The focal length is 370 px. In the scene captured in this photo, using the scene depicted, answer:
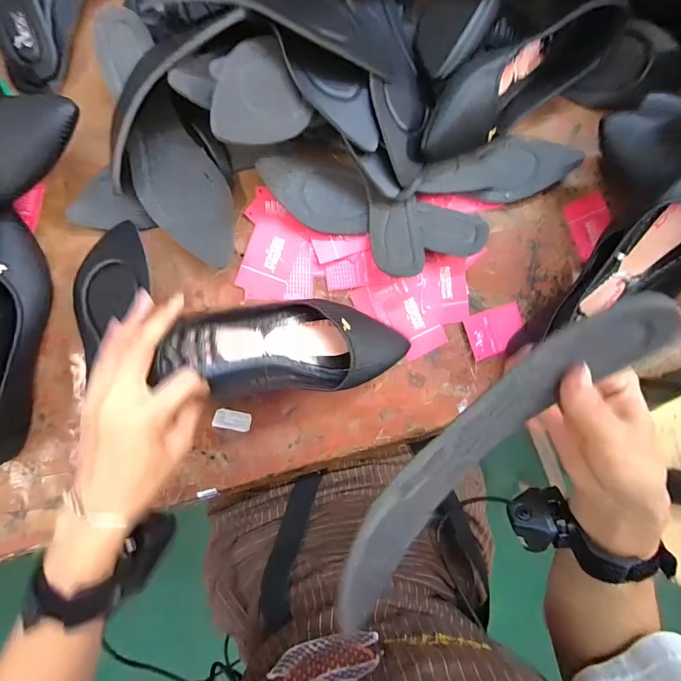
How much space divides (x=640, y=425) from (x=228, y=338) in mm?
321

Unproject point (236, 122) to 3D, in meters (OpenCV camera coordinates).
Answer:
(-0.089, -0.186, 0.318)

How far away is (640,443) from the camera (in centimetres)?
20.8

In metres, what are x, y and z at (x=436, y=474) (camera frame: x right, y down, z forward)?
(0.054, 0.075, 0.208)

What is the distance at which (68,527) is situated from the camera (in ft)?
0.87

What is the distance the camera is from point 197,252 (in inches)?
15.74

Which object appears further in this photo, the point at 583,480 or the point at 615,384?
the point at 583,480

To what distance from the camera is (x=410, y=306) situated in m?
0.43

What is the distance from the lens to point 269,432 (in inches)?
16.40

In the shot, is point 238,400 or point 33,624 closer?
point 33,624

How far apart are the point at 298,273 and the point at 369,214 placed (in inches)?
4.02

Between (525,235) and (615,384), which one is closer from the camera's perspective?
(615,384)

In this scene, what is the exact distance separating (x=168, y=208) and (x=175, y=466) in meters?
0.26

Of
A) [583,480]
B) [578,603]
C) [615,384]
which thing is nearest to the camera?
[615,384]

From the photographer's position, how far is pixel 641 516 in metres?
0.23

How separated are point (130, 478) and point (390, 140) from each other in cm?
37.2

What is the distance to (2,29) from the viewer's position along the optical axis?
370mm

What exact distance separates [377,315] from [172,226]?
0.24 m

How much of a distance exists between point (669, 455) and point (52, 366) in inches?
38.63

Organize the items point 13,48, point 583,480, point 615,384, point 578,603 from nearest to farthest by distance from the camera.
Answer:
point 615,384 < point 583,480 < point 578,603 < point 13,48

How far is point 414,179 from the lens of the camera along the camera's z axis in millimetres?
395

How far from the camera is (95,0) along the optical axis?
0.38 meters

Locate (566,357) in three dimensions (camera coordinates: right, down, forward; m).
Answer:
(0.117, 0.009, 0.190)
